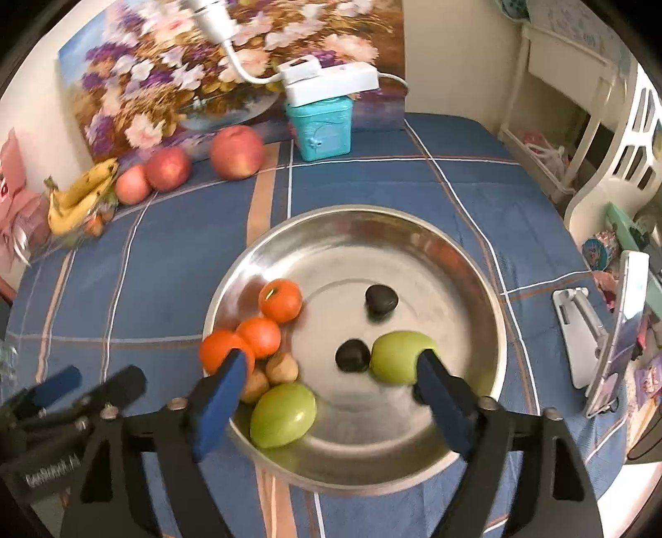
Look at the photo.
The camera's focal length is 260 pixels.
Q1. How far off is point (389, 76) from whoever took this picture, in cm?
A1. approx. 26.7 centimeters

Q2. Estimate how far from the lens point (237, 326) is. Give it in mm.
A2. approx. 195 millimeters

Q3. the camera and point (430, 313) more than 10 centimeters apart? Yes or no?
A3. yes

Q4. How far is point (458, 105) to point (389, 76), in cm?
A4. approx. 22.5 centimeters

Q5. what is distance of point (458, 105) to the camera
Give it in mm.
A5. approx. 387 millimeters

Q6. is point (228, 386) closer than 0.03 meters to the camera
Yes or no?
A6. no

